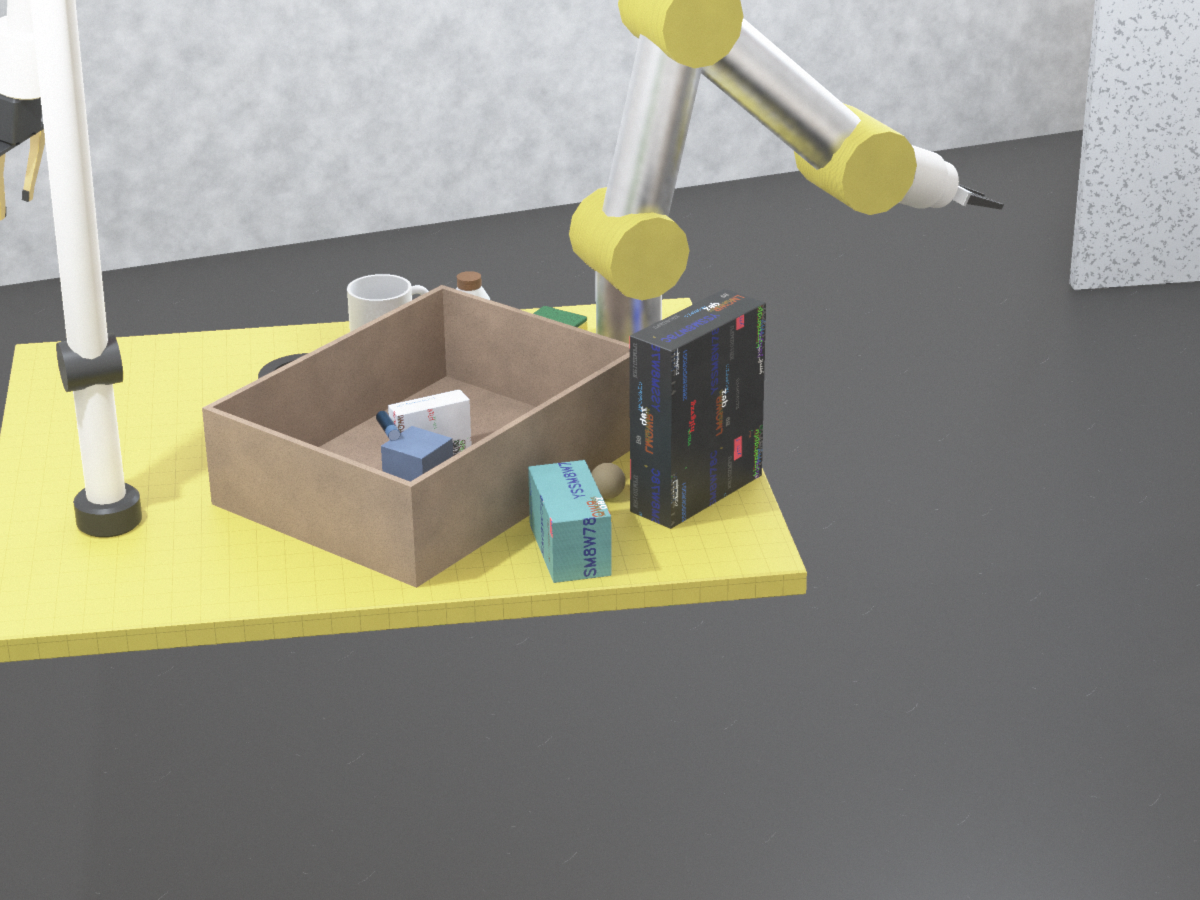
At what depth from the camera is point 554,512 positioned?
2.461 m

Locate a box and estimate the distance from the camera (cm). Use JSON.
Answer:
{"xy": [570, 521], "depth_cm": 244.7}

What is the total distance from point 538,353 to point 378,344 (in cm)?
18.7

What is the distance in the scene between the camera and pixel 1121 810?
361.8cm

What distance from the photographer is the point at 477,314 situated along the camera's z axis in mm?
2828

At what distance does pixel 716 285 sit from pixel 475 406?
256.9 cm

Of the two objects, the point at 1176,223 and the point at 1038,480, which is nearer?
the point at 1038,480

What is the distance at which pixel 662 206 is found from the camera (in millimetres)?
2791

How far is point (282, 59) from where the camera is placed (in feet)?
17.625

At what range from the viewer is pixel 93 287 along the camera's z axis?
96.01 inches

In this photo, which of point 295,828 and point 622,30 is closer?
point 295,828

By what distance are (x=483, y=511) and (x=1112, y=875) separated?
140.5 centimetres

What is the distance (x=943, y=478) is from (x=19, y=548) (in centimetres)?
236.8

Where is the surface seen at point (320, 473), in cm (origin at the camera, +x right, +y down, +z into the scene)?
(-29.3, 2.5, 249.6)

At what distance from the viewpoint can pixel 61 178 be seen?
7.749 feet

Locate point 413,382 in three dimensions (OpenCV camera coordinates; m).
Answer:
(-0.224, -0.081, 2.853)

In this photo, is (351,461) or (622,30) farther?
(622,30)

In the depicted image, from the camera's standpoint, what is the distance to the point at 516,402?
2.838 meters
